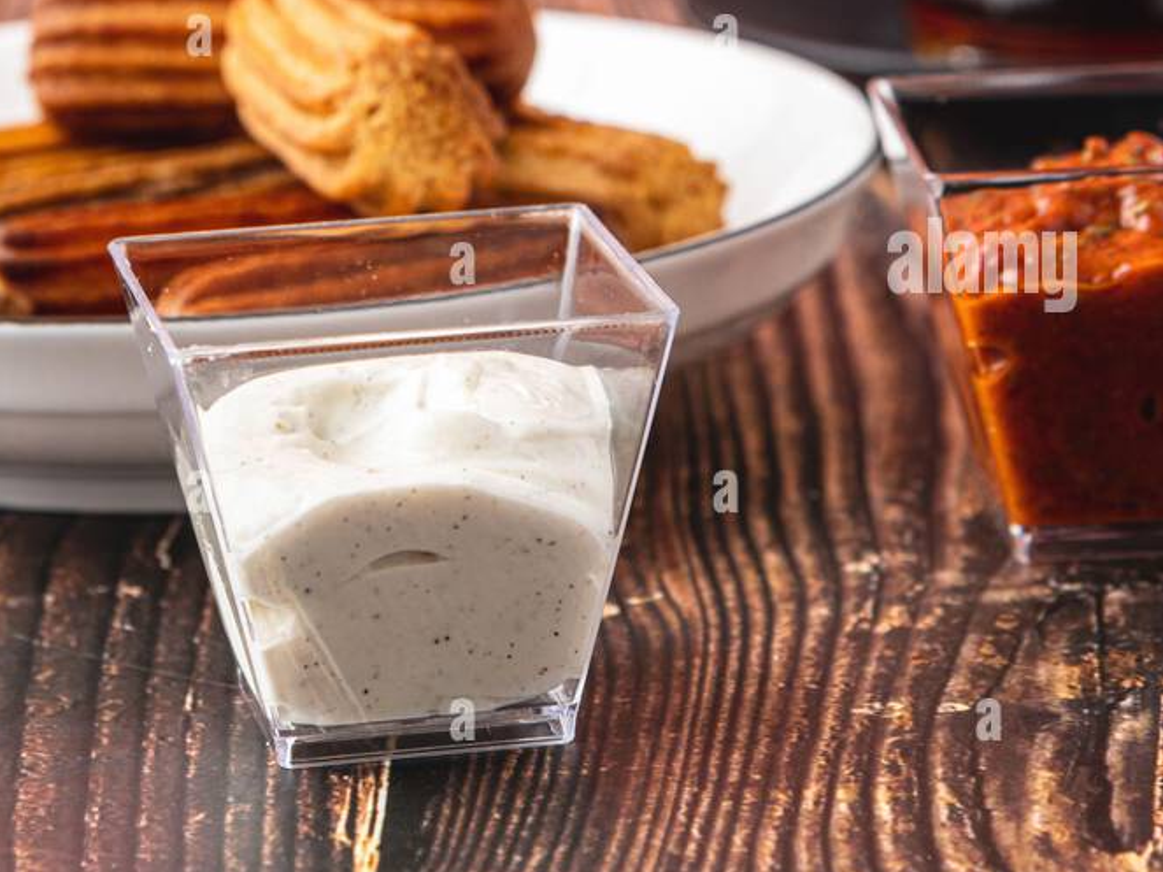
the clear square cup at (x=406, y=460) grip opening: 5.4 centimeters
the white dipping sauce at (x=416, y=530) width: 3.9 centimeters
